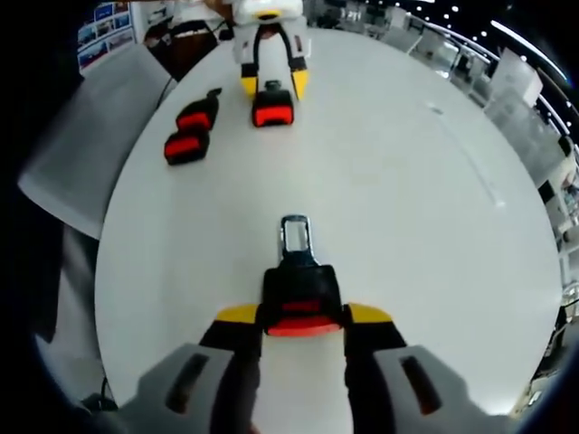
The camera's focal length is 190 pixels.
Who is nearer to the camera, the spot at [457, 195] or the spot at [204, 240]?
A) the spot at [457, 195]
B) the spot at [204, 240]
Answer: B
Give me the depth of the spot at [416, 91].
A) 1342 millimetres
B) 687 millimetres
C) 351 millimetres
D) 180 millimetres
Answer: C
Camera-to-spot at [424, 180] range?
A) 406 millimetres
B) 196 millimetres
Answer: B
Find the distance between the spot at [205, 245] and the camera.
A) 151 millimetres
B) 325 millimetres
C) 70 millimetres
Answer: A
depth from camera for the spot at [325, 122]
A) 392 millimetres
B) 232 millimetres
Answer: B
